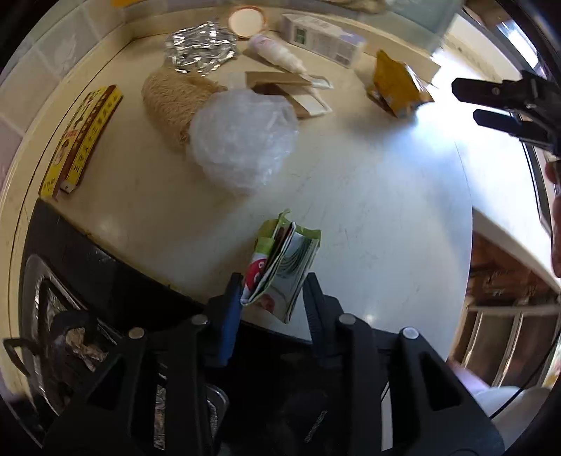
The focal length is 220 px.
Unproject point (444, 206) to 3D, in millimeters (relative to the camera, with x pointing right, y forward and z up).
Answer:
(159, 158, 16)

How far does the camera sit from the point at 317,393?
11.4 centimetres

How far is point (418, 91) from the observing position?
14.1 cm

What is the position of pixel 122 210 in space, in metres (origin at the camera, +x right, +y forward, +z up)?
(-0.124, 0.145, 0.010)

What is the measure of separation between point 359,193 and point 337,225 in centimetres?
3.2

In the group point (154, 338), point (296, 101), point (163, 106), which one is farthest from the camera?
point (296, 101)

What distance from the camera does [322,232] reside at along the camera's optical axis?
0.484 feet

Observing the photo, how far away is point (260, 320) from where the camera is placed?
131 millimetres

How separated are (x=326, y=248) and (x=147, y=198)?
0.14 metres

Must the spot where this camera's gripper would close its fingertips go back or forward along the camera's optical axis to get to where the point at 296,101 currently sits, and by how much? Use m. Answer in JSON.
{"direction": "forward", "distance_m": 0.039}

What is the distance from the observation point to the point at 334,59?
0.631 ft

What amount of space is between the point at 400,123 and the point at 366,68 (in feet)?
0.32

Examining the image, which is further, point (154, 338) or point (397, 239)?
point (397, 239)

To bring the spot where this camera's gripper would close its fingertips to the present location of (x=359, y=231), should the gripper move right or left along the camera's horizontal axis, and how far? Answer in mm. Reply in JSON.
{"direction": "right", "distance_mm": 61}

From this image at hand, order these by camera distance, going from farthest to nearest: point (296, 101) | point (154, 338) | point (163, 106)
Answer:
point (296, 101) → point (163, 106) → point (154, 338)

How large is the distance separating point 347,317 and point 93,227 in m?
0.20

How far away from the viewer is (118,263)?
132 millimetres

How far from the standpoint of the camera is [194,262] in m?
0.14

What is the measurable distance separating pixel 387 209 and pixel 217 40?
0.760 feet

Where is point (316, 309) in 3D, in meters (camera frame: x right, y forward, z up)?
(0.018, 0.090, -0.038)

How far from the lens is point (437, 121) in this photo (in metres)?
0.19

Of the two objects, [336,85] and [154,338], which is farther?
[336,85]

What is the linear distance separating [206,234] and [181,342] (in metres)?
0.09

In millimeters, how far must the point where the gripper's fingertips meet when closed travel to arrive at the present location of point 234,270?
28

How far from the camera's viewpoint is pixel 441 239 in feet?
0.49

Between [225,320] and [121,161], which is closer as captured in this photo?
[225,320]

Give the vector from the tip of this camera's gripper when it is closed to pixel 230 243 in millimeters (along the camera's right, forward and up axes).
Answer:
(-30, 12, 22)
